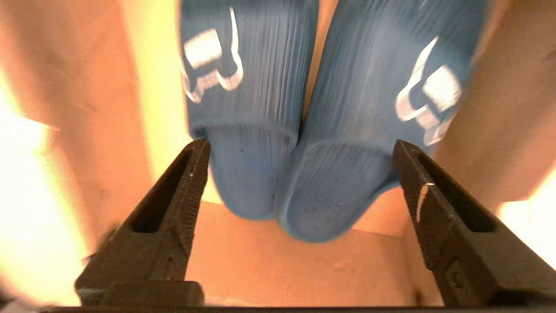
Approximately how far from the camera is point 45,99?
0.646ft

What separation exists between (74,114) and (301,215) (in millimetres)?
225

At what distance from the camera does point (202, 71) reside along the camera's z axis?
0.218 meters

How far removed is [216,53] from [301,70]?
0.066 metres

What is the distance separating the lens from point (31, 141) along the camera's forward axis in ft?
0.657

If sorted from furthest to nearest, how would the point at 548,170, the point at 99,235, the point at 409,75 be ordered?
1. the point at 99,235
2. the point at 409,75
3. the point at 548,170

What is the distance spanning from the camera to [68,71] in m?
0.208

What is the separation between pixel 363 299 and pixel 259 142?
0.184 metres

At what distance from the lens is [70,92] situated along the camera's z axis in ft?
0.700

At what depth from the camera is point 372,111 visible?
20.0 cm

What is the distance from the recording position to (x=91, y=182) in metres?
0.252

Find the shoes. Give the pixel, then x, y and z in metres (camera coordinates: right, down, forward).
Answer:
[304,131], at (0.023, -0.023, 0.240)

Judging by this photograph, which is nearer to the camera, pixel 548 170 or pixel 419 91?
pixel 548 170

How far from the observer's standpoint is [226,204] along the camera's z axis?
328mm

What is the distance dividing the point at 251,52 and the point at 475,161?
0.174m

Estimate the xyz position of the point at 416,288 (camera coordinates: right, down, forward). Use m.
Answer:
(0.138, 0.129, 0.270)

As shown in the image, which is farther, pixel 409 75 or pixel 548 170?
pixel 409 75

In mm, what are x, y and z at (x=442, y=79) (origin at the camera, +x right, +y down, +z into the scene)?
(111, -53, 184)
